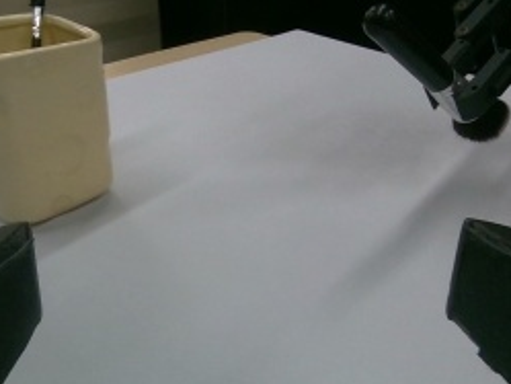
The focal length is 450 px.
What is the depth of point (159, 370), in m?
0.204
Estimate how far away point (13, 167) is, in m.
0.252
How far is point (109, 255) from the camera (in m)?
0.266
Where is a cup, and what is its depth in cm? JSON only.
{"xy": [21, 91], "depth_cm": 23.2}
